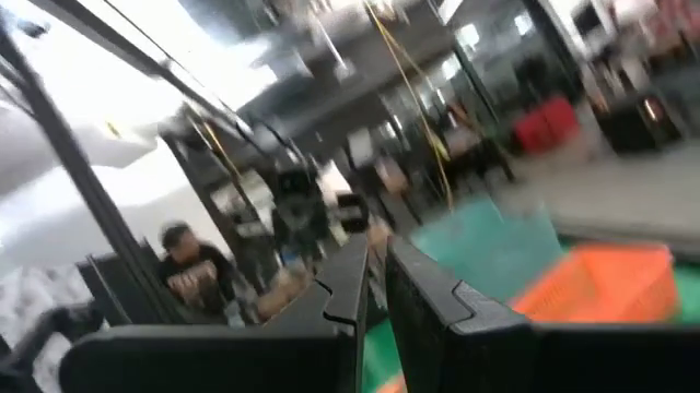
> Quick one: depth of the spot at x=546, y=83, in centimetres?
Around 342.5 centimetres
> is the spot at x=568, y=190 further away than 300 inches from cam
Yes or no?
No
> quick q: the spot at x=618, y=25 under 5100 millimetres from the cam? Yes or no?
Yes
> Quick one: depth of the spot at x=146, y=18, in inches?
Around 95.1 inches
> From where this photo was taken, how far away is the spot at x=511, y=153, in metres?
Around 3.515 metres
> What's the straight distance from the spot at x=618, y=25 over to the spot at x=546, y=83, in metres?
Around 0.677 metres
